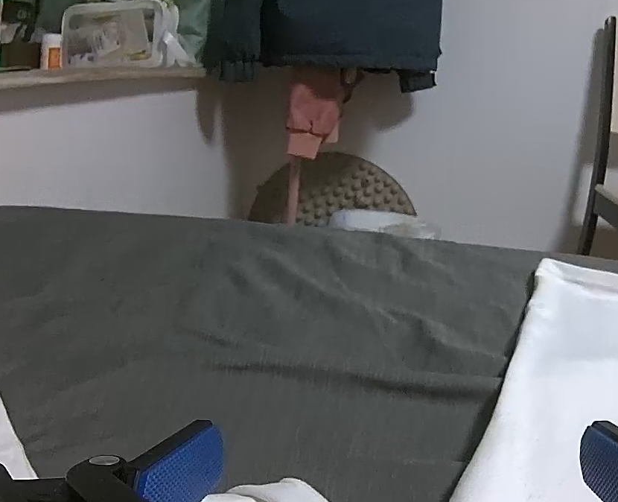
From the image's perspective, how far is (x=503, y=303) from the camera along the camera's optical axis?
0.373 metres

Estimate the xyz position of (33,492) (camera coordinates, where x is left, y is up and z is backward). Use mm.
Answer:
(54, -44, -89)

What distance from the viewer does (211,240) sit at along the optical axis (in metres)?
0.463

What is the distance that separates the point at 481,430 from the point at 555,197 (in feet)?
4.741

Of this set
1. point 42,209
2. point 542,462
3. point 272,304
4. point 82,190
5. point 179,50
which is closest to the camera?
point 542,462

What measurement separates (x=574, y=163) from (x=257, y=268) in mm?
1363

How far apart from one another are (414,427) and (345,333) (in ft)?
0.291

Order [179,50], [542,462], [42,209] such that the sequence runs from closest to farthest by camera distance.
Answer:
[542,462], [42,209], [179,50]

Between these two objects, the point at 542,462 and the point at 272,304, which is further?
the point at 272,304

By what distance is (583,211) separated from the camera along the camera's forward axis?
4.935 feet

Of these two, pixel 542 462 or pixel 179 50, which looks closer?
pixel 542 462

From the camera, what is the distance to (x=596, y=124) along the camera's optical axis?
1431mm

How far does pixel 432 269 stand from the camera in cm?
42.3

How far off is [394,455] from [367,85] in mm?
1429

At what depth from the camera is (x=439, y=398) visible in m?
0.261

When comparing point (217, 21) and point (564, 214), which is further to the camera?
point (564, 214)

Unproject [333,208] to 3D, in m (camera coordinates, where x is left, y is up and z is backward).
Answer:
(-0.067, 0.115, -1.524)

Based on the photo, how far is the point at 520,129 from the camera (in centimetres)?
148.4

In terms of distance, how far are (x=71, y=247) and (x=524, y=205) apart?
4.527ft

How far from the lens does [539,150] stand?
1489 mm

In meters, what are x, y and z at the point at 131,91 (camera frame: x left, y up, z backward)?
(0.327, 0.287, -0.946)

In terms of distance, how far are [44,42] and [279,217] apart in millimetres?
782

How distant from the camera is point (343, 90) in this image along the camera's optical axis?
4.178 ft
